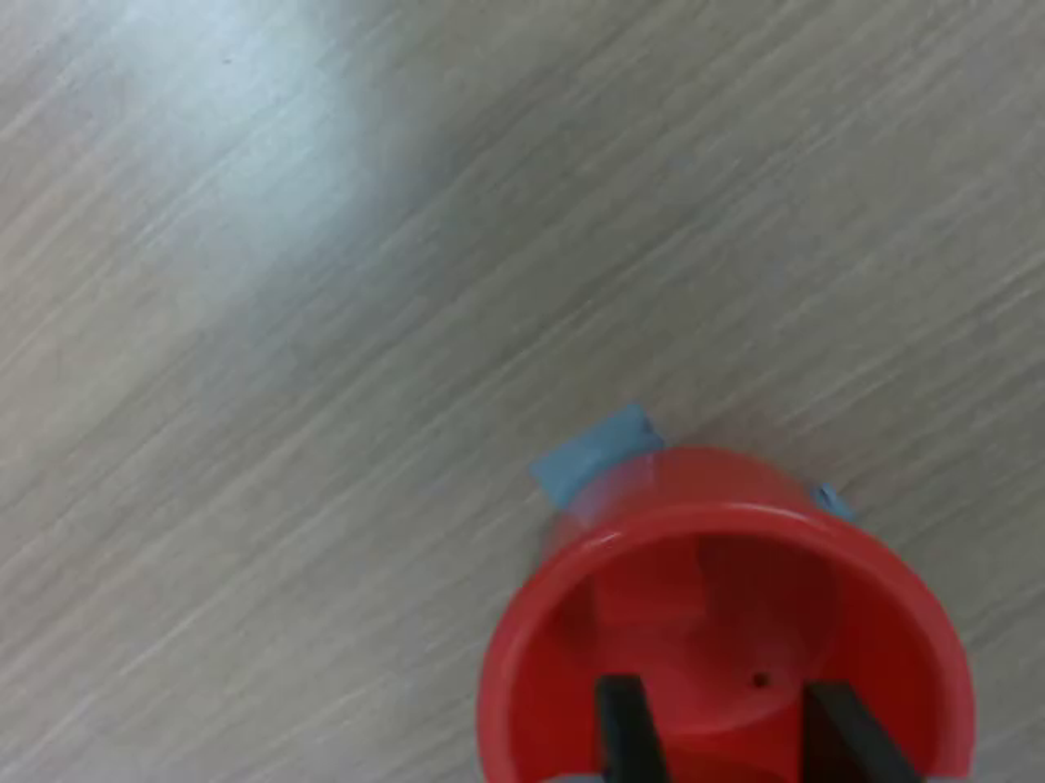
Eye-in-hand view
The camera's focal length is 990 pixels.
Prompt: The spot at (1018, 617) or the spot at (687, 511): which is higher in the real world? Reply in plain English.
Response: The one that's higher is the spot at (687, 511).

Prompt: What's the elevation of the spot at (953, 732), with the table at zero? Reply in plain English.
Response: The spot at (953, 732) is 7.4 cm above the table.

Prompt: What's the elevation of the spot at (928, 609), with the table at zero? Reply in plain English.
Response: Relative to the table, the height of the spot at (928, 609) is 7.4 cm.

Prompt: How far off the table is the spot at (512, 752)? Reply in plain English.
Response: Measured up from the table, the spot at (512, 752) is at 7.1 cm.

